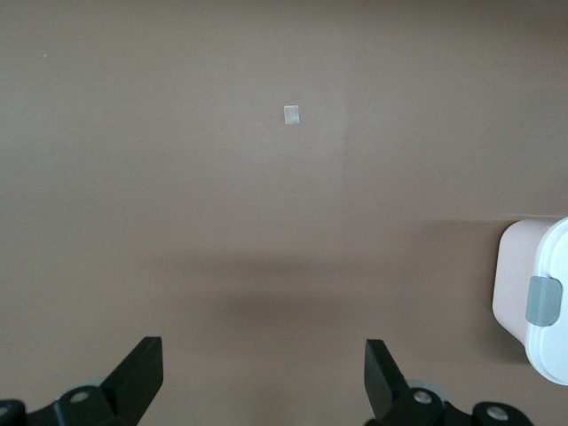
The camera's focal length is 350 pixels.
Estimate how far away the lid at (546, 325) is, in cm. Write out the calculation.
True size: about 19.8 cm
Edges: (546, 233), (546, 377)
Size in the image = 377 - 233 = 144 px
Depth = focal length * true size / size in the image = 350 * 19.8 / 144 = 48.1 cm
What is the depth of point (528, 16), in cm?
55.2
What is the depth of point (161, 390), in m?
0.629
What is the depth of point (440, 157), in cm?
57.8
